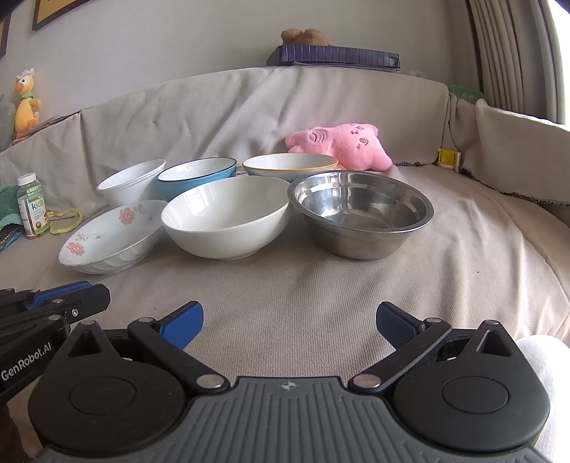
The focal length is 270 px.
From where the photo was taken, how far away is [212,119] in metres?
0.595

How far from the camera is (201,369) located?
0.060 meters

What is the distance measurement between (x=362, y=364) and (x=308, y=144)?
20.27 inches

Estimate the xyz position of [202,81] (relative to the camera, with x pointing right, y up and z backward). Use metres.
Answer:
(-0.217, 0.400, -0.559)

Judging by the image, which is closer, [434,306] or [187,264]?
[434,306]

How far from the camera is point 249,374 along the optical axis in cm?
18.2

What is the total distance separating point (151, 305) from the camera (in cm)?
24.6

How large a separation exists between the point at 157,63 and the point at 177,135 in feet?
1.354

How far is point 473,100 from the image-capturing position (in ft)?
2.148

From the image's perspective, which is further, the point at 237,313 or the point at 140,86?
the point at 140,86

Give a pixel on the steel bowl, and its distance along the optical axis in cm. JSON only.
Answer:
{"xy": [360, 214], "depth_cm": 35.9}

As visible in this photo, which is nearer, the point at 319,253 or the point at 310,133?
the point at 319,253

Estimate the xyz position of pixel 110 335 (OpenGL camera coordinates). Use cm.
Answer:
(-6.1, -3.2, -7.2)

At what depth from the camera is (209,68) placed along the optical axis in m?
0.745

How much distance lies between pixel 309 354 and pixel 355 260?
5.02 inches

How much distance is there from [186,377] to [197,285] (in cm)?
22.8

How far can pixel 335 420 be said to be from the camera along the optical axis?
0.044m

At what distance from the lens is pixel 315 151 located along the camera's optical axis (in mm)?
581
